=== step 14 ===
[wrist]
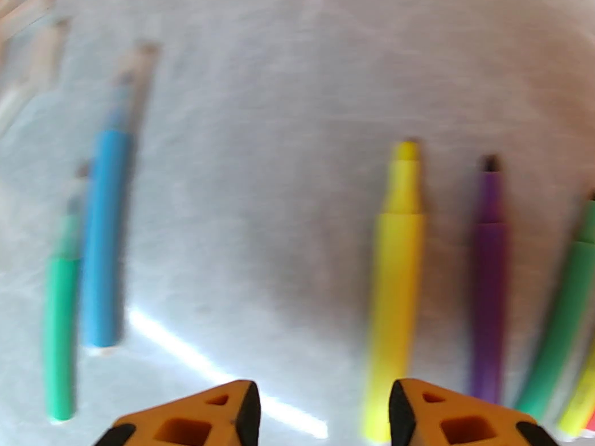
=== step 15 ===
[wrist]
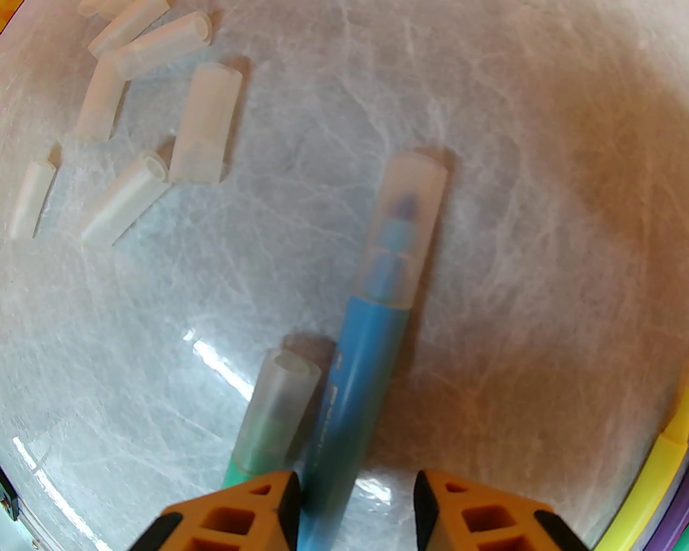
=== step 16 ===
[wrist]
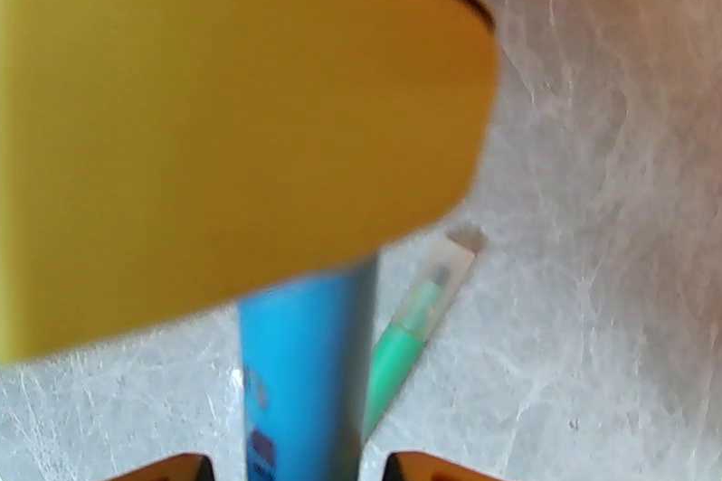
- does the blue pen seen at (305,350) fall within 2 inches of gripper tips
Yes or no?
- yes
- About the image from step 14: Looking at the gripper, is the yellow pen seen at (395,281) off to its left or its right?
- Pretty sure it's right.
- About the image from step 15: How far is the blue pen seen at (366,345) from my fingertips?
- The gap is 1.5 inches.
